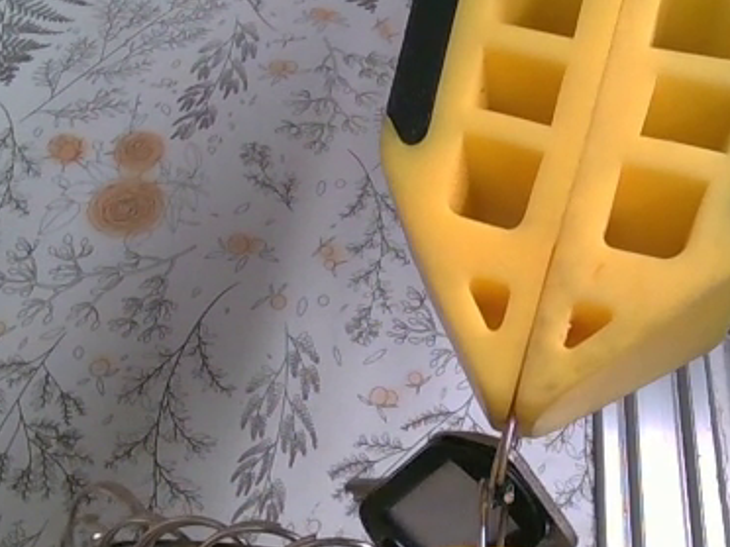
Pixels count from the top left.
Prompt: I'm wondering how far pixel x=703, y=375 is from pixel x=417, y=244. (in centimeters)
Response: around 34.1 cm

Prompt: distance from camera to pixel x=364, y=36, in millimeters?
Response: around 521 mm

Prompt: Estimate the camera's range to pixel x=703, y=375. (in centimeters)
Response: around 38.3 cm

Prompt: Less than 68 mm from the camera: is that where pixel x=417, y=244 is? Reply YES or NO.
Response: NO

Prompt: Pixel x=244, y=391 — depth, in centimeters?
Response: around 37.5 cm

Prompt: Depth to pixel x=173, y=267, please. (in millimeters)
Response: around 414 mm

